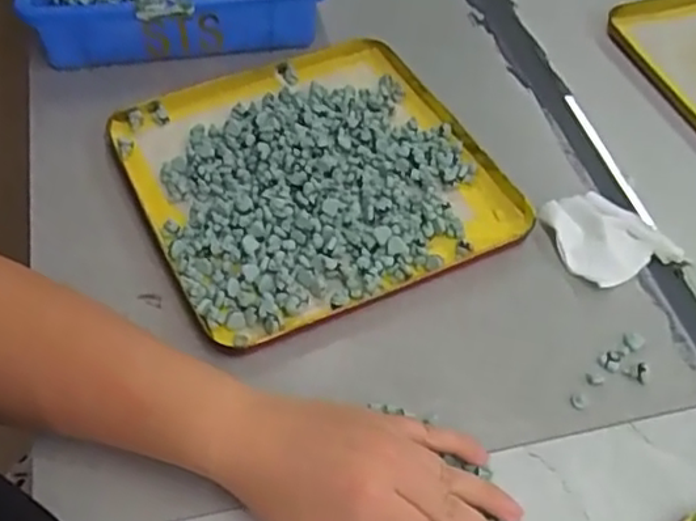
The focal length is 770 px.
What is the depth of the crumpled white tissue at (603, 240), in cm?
53.2
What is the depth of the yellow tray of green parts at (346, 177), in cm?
56.2
